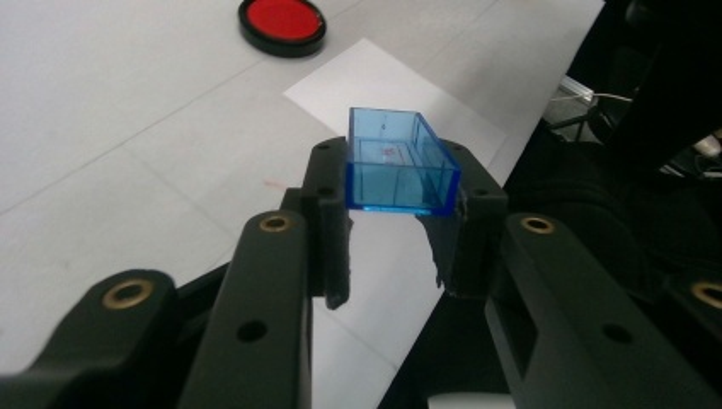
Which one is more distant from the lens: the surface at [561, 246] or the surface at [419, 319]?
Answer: My answer is the surface at [419, 319].
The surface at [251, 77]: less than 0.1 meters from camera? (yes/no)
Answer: no
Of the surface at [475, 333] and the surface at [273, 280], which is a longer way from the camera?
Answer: The surface at [475, 333], I'd say.
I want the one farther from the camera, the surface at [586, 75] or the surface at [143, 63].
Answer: the surface at [586, 75]
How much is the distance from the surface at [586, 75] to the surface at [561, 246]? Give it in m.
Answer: It comes to 1.32 meters.
